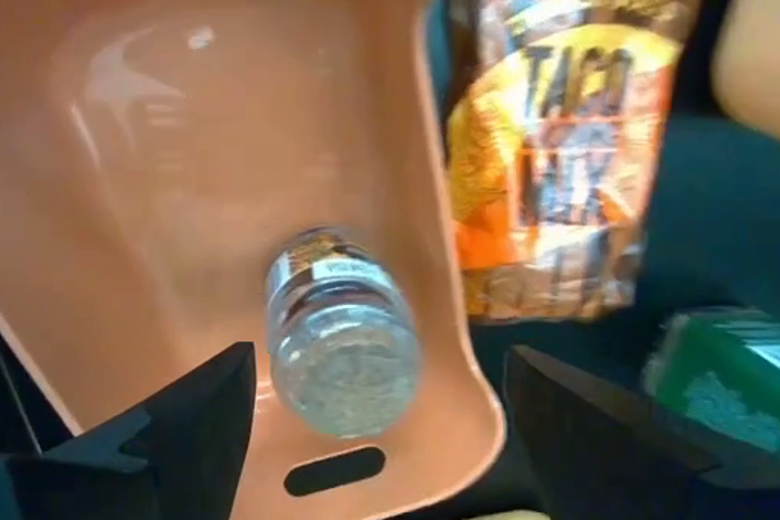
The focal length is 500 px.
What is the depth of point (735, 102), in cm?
14.6
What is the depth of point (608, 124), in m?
0.149
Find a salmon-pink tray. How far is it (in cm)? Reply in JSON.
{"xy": [15, 229], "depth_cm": 12.5}
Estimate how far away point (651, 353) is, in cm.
20.9
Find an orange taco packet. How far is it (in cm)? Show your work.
Position in the image: (555, 170)
Edge pixels: (447, 131), (654, 175)
Span in pixels = sqrt((654 - 447)^2 + (175 - 131)^2) = 212 px
Actual span ≈ 6.8 cm
Depth = focal length * actual span / span in pixels = 500 * 6.8 / 212 = 16.0 cm
